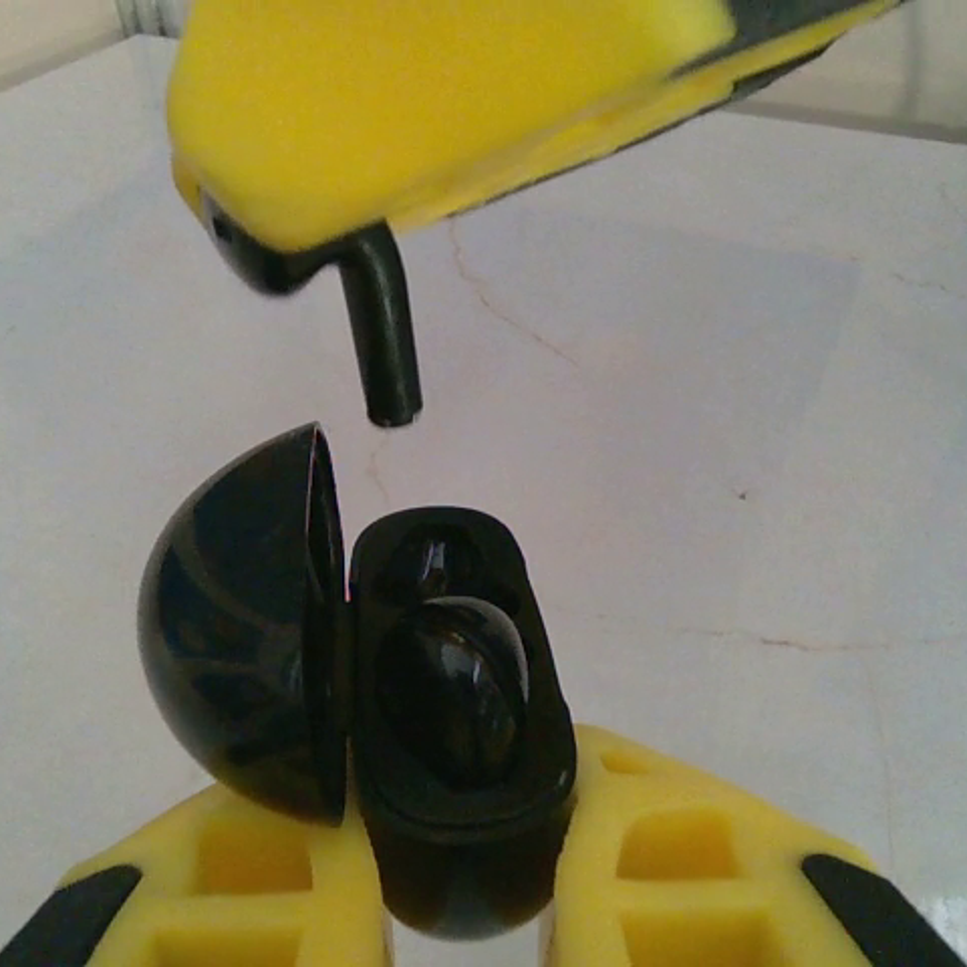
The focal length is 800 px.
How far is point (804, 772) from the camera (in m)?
0.20
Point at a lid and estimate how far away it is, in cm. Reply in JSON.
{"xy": [244, 609], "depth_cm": 6.5}
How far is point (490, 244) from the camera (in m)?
0.41
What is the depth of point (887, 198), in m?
0.44
